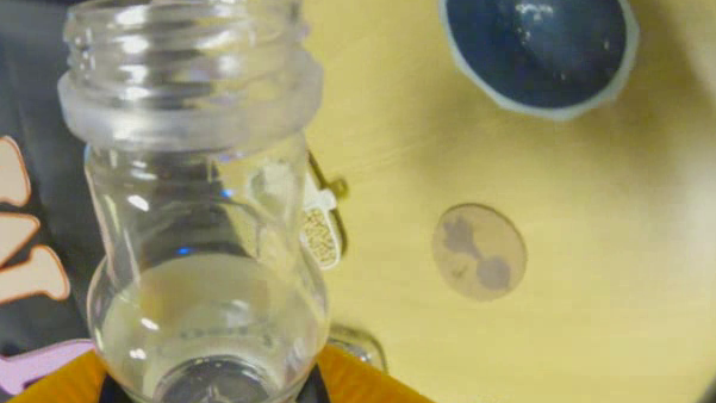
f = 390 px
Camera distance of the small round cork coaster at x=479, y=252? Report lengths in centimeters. Depth: 29 centimeters.
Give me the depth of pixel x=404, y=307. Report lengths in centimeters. About 37 centimeters.
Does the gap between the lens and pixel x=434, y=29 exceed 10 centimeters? yes
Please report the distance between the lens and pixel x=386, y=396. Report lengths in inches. Maybe 4 inches.
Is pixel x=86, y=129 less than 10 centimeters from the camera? yes
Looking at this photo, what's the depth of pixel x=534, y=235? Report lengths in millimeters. Roughly 257 millimeters.
